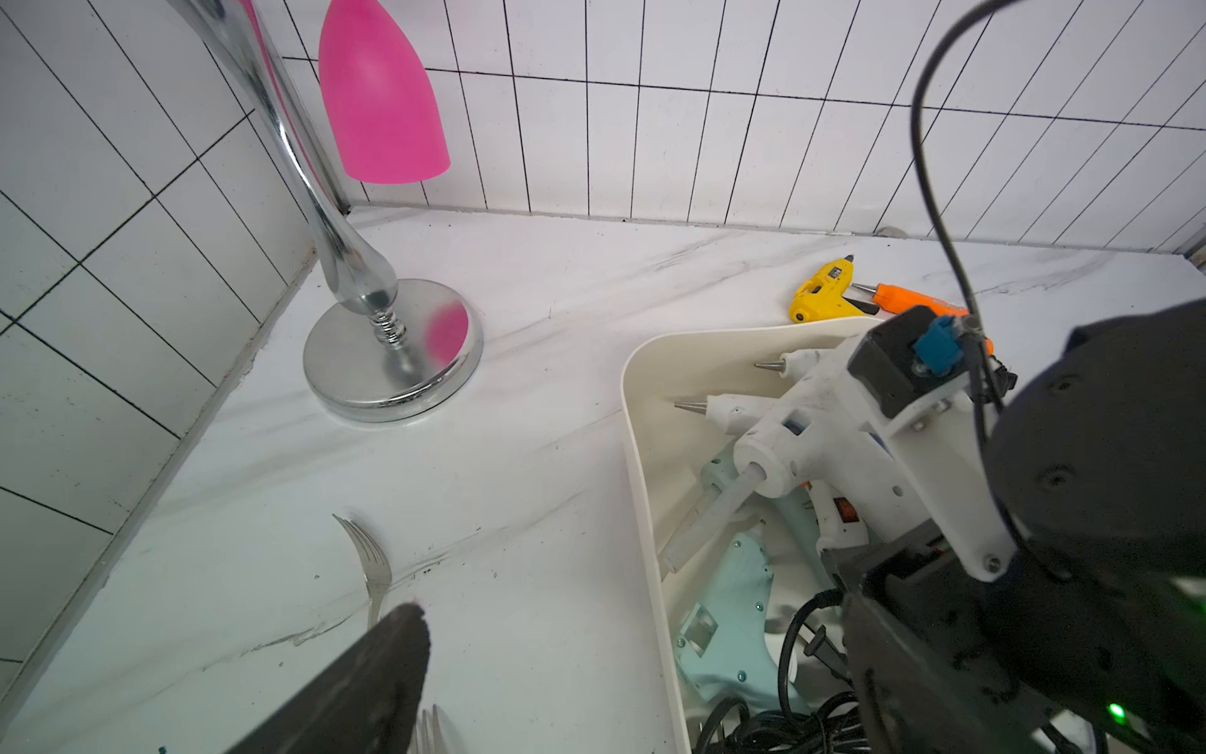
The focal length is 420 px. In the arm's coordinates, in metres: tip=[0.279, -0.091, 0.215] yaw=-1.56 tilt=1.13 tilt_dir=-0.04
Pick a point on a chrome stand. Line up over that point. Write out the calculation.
Chrome stand: at (391, 354)
Spot straight below the gripper: (589, 686)
Offset right in the picture ≈ -0.182 m
Offset up in the picture ≈ 0.222 m
Picture right, in the arm's axes = (cos(yaw), sin(yaw)) = (cos(-1.56), sin(-1.56)) = (0.011, -1.000)
Picture up, in the arm's axes = (-sin(yaw), cos(yaw)) = (1.000, 0.011)
Move = offset right * picture right + offset up * picture up = -0.182 * (0.011, -1.000) + 0.222 * (1.000, 0.011) = (0.220, 0.184) m
Goal = tip + move = (0.279, -0.091) + (0.220, 0.184) = (0.499, 0.093) m
Distance to move = sqrt(0.220^2 + 0.184^2) = 0.287 m
Lined up already (within 0.02 m)? 0.287 >= 0.02, so no
